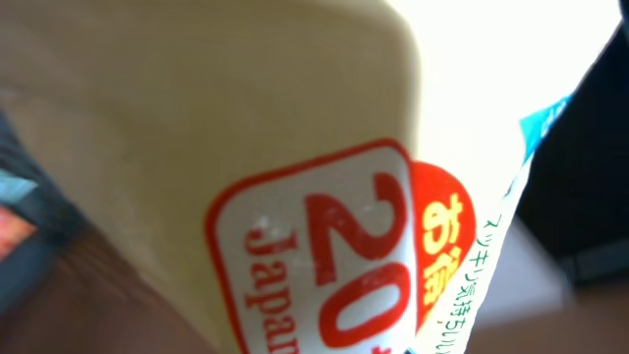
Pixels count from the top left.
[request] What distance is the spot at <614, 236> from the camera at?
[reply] 78.2 centimetres
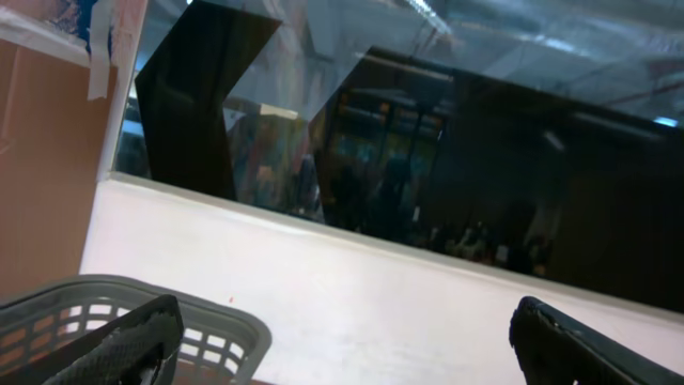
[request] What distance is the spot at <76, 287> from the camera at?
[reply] 47.0 centimetres
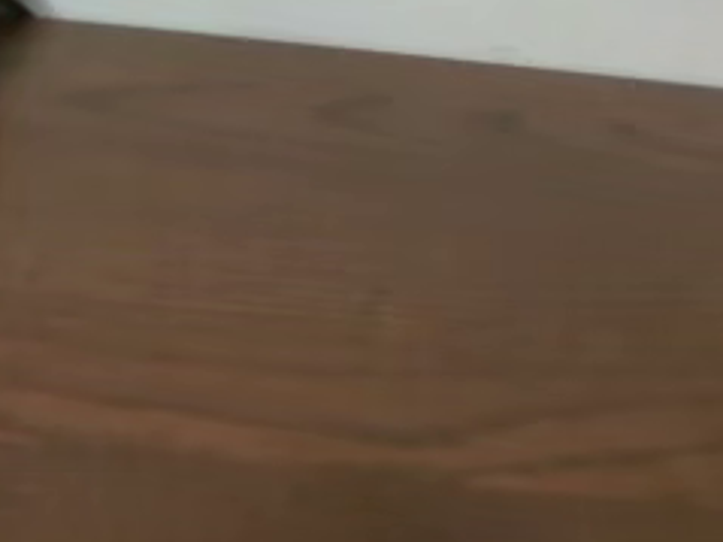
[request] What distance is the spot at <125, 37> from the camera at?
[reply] 57.8 centimetres
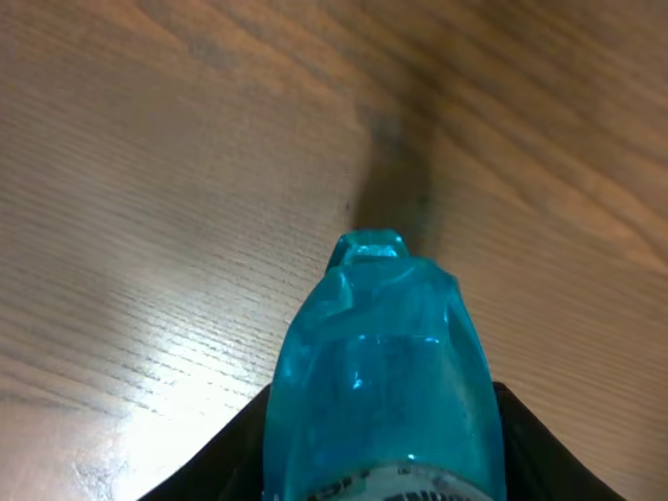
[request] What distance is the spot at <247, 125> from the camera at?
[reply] 21.3 centimetres
